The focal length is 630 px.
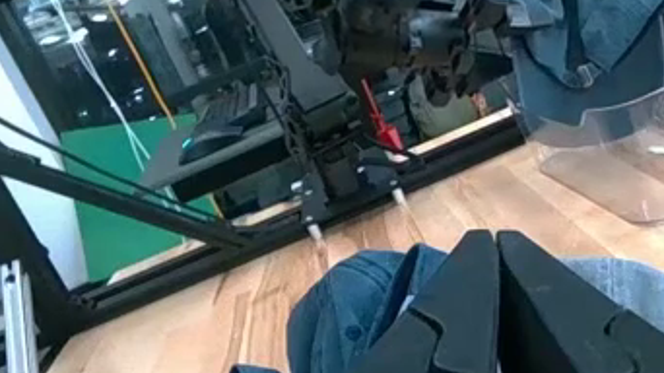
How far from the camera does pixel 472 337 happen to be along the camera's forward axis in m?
0.068

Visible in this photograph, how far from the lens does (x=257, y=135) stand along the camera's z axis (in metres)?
1.195

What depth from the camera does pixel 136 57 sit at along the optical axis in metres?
3.622

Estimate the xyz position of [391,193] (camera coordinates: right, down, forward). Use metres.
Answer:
(0.073, 0.008, 0.757)

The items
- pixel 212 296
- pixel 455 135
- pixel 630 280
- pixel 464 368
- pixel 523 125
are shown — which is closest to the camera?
pixel 464 368

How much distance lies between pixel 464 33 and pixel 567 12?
14.7 cm

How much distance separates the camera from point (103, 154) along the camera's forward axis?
11.207ft

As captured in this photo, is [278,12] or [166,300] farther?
[166,300]

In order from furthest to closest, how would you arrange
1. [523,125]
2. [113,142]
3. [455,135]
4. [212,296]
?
[113,142], [455,135], [212,296], [523,125]

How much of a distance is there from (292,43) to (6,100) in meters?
3.100

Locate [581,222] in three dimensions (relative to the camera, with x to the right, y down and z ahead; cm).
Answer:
(21.4, 3.2, 52.0)

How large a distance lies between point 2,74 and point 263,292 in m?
3.178

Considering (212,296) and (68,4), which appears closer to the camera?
(212,296)

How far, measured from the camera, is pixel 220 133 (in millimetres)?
1232

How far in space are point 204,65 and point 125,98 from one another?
0.459 meters

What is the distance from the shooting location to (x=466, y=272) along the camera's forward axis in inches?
3.37

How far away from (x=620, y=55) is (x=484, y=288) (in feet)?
1.959

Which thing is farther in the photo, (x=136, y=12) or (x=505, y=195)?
(x=136, y=12)

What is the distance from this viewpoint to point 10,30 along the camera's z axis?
3.550m

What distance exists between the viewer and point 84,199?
2.507 feet

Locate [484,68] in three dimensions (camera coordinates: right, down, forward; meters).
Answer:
(0.154, -0.118, 0.619)

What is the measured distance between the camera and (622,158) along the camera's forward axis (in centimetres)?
45.2

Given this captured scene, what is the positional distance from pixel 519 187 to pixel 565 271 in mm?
580
